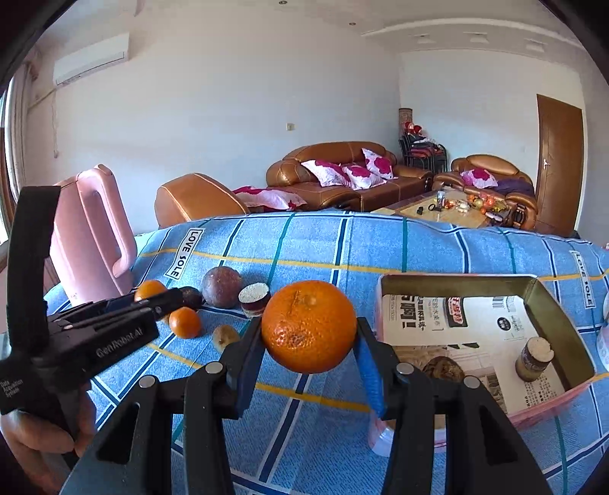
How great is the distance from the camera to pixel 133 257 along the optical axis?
27.2 centimetres

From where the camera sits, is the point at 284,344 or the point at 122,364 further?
the point at 122,364

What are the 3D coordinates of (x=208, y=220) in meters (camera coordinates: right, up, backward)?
(-0.172, 0.073, -0.378)

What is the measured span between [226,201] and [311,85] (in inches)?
92.62

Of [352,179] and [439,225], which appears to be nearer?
[439,225]

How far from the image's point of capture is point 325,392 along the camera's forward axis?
0.161 meters

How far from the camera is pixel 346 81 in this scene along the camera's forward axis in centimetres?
258.1

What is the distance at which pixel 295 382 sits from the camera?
0.560 feet

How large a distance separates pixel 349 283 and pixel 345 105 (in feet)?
10.999

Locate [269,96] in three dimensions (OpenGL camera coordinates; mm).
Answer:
(-413, 1820, -2085)

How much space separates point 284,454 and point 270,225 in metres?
0.280

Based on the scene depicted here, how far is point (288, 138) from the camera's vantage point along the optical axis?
2.421 meters

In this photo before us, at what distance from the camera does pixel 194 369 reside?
0.604 ft

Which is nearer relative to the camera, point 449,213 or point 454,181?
point 449,213

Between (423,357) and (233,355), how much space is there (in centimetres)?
16.6

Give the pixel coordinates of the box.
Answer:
(548, 305)

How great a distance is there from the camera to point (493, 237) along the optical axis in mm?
237

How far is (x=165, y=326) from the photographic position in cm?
23.4
